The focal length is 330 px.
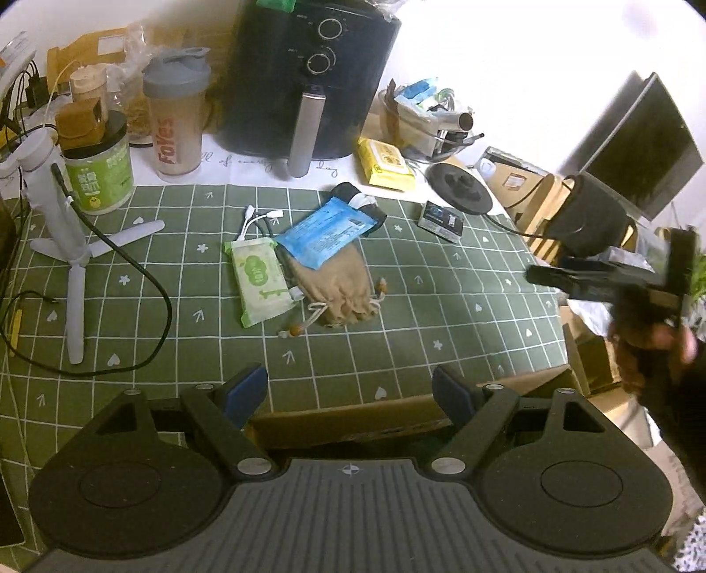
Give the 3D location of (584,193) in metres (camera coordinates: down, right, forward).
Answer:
(-0.233, 0.548, 0.594)

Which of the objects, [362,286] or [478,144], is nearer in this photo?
[362,286]

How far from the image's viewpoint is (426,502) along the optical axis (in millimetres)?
49

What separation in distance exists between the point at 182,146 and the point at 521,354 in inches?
22.84

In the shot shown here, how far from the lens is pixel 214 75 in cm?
55.4

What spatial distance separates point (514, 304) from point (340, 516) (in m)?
0.533

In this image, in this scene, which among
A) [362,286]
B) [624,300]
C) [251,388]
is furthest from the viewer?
[362,286]

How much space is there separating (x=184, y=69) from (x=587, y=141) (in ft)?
4.374

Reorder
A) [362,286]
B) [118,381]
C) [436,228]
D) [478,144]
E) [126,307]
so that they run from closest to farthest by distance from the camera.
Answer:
[118,381], [126,307], [362,286], [436,228], [478,144]

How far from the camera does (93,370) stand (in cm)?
25.6

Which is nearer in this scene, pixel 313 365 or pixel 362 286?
pixel 313 365

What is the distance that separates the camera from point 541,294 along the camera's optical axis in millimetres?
546

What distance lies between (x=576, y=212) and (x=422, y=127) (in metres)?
0.426

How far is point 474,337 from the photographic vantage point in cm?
43.6

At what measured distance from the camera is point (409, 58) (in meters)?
0.681

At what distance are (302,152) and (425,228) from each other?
236 mm

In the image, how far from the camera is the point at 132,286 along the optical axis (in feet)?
1.049

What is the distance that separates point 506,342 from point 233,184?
47.5 cm

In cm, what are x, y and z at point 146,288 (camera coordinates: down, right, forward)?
(-0.6, -23.5, 32.6)

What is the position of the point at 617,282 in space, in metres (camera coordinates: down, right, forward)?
(-0.009, 0.227, 0.208)

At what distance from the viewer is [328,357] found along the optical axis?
0.356 metres

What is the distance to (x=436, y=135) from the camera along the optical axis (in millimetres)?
542
